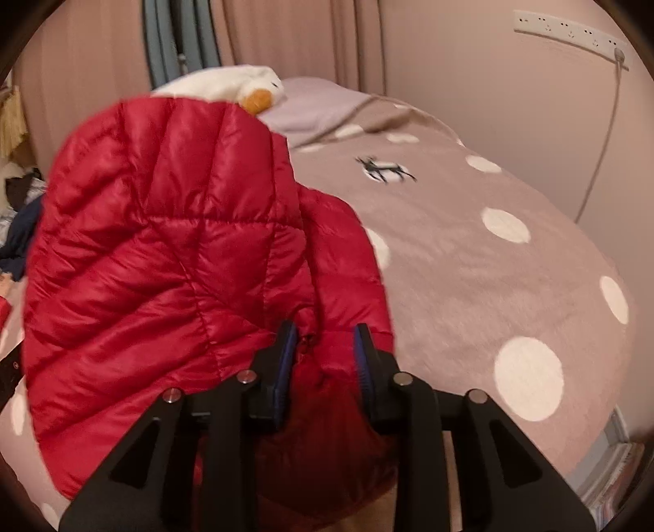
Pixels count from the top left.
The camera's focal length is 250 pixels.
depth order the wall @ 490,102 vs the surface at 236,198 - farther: wall @ 490,102
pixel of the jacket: 163,266
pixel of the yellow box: Can't see any yellow box.
